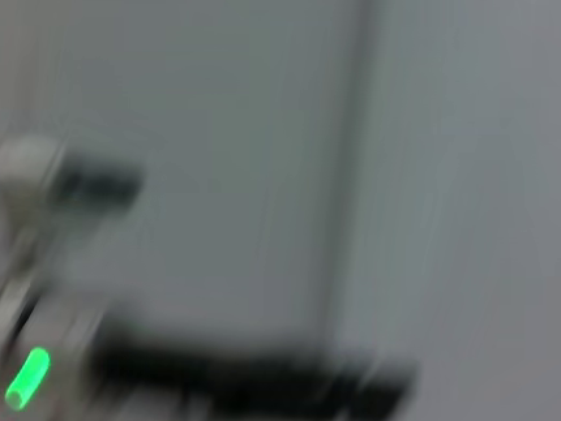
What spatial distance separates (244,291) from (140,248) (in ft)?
0.402

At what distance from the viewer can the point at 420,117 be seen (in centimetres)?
79.7

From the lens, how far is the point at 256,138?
2.677ft

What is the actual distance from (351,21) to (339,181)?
0.555 feet

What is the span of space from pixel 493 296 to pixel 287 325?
220 millimetres

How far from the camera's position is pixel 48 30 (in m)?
0.724

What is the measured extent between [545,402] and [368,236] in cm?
22.7

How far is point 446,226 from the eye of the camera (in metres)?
0.785

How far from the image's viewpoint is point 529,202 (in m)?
0.745

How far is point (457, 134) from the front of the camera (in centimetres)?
77.7

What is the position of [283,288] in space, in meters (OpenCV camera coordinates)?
(0.003, 0.084, 0.851)

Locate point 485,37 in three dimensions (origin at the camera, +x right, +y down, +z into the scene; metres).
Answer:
(0.198, -0.168, 0.764)

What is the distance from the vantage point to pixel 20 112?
28.58 inches

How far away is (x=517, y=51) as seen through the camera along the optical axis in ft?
2.456

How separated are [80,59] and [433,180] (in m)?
0.364

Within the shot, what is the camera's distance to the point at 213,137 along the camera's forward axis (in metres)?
0.799

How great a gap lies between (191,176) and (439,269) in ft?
0.865

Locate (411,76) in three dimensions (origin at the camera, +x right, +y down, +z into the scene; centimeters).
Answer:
(13.3, -13.7, 80.4)
